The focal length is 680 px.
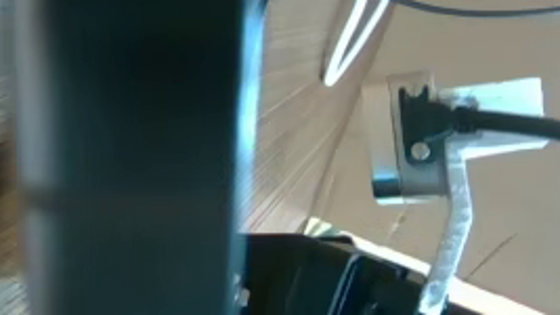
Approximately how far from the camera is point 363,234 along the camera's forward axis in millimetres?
979

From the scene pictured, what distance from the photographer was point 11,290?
0.607ft

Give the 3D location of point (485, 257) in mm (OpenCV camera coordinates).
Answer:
(259, 128, 951)

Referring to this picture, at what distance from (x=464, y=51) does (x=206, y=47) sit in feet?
2.879

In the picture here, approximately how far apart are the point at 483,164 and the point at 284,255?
2.502ft

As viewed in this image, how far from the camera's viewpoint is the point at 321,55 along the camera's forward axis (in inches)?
19.27

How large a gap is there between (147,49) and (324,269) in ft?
0.533

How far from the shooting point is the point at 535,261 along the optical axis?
0.935 metres

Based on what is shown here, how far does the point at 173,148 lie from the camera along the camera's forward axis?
0.146 ft

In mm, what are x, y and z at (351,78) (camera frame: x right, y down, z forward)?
(71, -83, 736)

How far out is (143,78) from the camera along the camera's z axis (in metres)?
0.042

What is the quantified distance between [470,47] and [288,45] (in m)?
0.556

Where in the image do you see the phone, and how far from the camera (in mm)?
[133, 124], 43 mm

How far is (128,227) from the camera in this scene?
0.152 ft

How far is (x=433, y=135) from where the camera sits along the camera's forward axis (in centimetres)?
22.9
